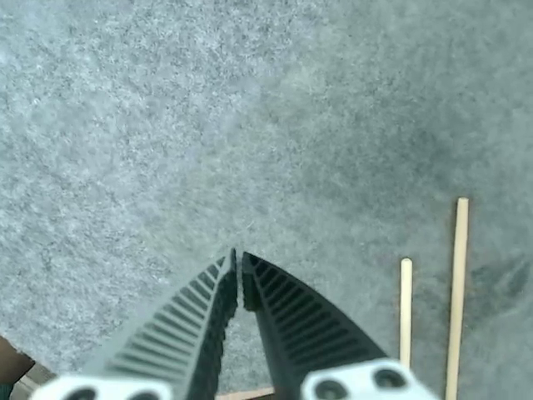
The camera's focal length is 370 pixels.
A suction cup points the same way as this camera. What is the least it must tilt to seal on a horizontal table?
~16°.
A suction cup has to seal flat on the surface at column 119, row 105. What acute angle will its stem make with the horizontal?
~90°.
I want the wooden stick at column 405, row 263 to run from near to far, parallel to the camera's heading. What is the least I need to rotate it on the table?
~4°.
